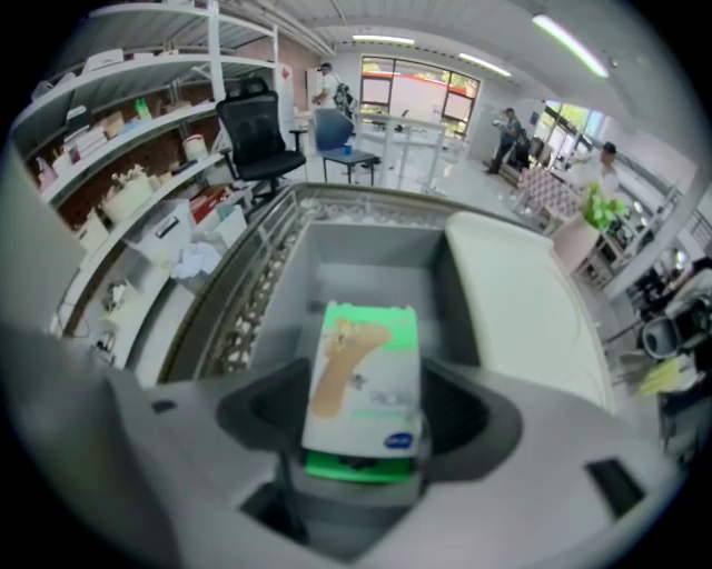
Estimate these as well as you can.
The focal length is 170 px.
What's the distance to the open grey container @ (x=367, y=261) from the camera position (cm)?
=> 17.3 centimetres.
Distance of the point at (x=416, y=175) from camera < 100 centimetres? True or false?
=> False.
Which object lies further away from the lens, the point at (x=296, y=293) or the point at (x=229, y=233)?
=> The point at (x=229, y=233).
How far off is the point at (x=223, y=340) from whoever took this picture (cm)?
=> 14.2 centimetres.
